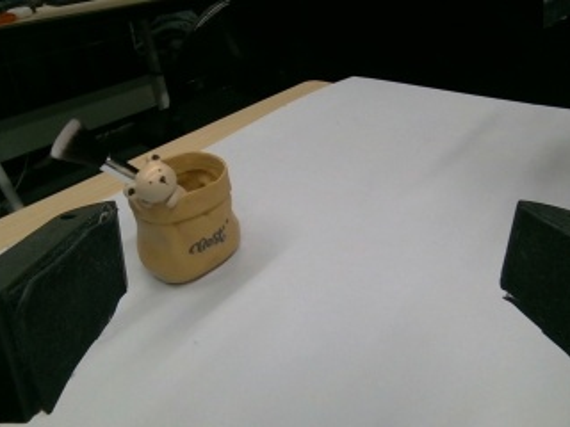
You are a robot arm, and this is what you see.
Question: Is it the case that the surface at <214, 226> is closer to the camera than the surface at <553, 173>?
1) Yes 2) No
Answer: 1

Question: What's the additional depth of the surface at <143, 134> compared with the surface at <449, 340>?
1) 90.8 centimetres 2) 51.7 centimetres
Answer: 1

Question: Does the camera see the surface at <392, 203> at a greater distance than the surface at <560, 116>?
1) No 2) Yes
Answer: 1

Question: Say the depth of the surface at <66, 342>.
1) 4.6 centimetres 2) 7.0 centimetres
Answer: 2

